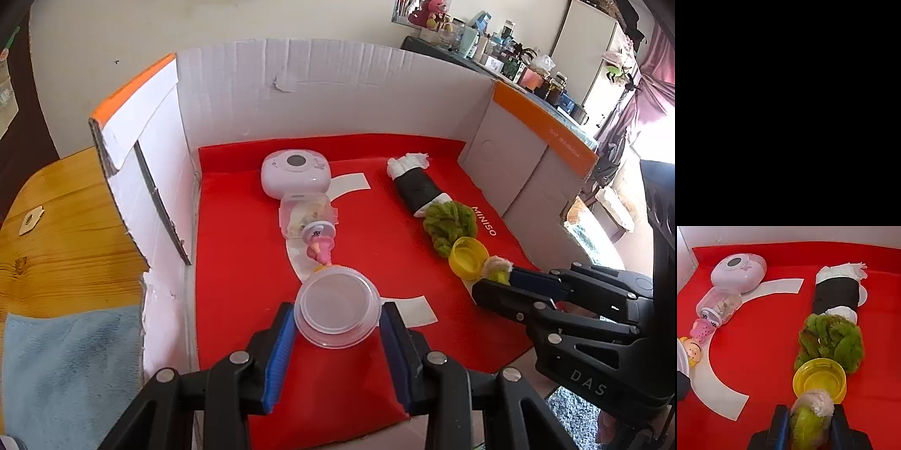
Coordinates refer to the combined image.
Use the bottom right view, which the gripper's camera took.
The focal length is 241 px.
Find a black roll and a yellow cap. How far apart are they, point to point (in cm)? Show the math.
Black roll: at (838, 289), depth ≈ 17.0 cm
Yellow cap: at (819, 380), depth ≈ 13.9 cm
Gap in the image plane ≈ 6.4 cm
Depth gap = 17.0 − 13.9 = 3.1 cm
Straight-line distance = √(gap in the image plane² + depth gap²) = √(6.4² + 3.1²) = 7.1 cm
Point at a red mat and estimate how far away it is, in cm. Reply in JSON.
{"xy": [887, 414], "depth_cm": 12.7}
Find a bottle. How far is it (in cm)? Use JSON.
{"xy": [719, 305], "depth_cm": 18.2}
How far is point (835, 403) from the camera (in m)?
0.13
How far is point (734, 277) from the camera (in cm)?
19.2
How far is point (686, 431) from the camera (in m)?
0.13
